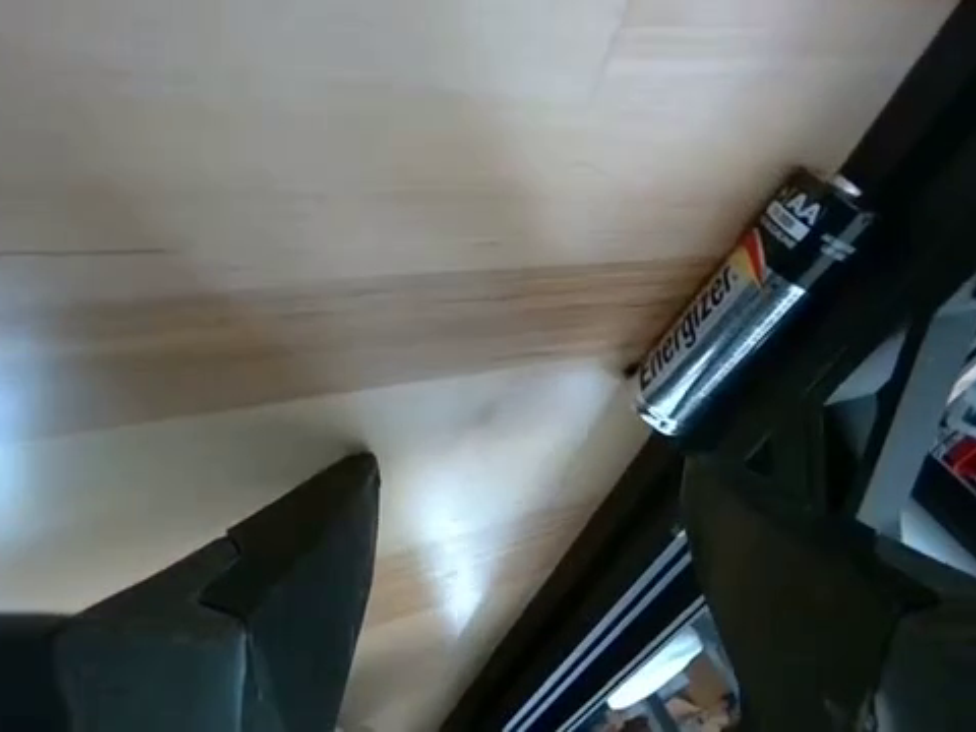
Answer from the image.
(1) Test item: indicate whether the battery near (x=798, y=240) is located left or right of the gripper. Tell me briefly.
Solution: The battery is positioned to the gripper's right.
(2) how far up or down should you move the gripper, in its own frame, to line up on the battery? [mm] Answer in a sentence.
Solution: Aligning the fingers with the battery, as seen in the wrist camera, takes a vertical move of 39 millimetres up.
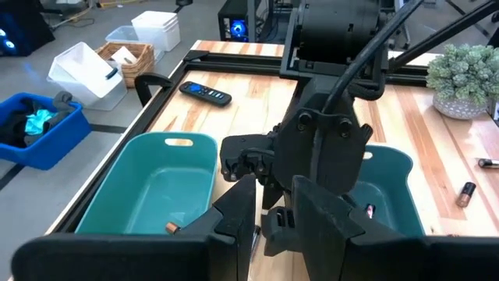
(3) Test item: indicate whether the teal bin near (x=154, y=190) is located left or right of the gripper. Answer in a sentence.
Solution: The teal bin near (x=154, y=190) is positioned to the gripper's left.
(4) how far up or down should you move the gripper, in its own frame, to line up on the teal bin near (x=154, y=190)? [mm] Answer in a sentence.
Solution: Aligning the fingers with the teal bin near (x=154, y=190), as seen in the wrist camera, takes a vertical move of 167 millimetres down.
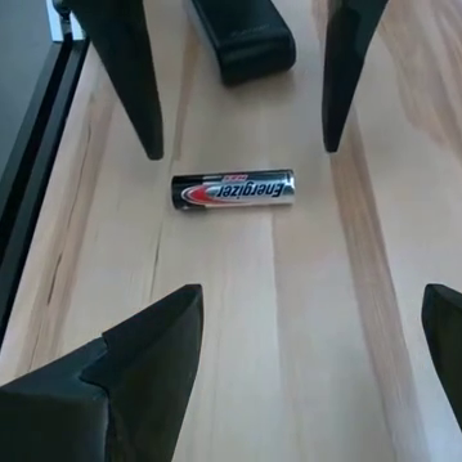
(5) Test item: indicate whether the battery is located left or right of the gripper. Tell me briefly.
Solution: The battery is positioned to the gripper's left.
(6) how far up or down should you move the gripper, in its own frame, to line up on the battery? [mm] Answer in a sentence.
Solution: Aligning the fingers with the battery, as seen in the wrist camera, takes a vertical move of 13 millimetres up.
